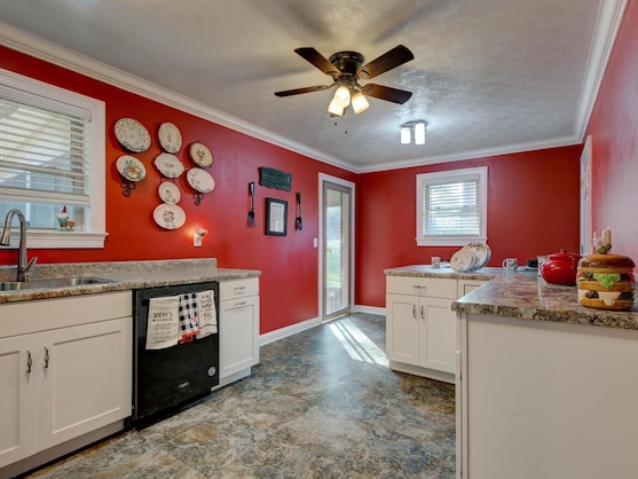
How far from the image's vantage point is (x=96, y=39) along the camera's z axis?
2095 millimetres

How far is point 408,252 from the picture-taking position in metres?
5.02

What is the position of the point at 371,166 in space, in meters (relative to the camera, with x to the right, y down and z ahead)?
(0.81, -1.12, 5.28)

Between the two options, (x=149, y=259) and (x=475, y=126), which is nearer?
(x=149, y=259)

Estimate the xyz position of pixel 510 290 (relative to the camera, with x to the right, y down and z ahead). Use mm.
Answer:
(857, 228, 1526)

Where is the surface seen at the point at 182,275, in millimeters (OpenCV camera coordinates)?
(-967, 257, 2458)

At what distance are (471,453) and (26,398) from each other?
1956 mm

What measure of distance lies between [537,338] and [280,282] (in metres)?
3.17

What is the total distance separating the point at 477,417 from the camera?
1.15 m

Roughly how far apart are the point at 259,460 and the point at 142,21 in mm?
2452

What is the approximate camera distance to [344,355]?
11.1 feet

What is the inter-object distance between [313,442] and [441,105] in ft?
9.22

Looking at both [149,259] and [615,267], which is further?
[149,259]

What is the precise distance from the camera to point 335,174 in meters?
4.97

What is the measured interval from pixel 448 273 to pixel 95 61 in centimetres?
297

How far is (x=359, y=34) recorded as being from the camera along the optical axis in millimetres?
2009

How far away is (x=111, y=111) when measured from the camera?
2.51m

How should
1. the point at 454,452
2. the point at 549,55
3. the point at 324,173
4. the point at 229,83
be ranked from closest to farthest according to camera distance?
1. the point at 454,452
2. the point at 549,55
3. the point at 229,83
4. the point at 324,173

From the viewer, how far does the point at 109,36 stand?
2.06m

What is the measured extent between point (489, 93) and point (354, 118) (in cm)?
119

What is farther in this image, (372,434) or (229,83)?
(229,83)

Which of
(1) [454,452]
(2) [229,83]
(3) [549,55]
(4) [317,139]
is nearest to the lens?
(1) [454,452]

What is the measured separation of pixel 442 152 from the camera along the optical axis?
455cm
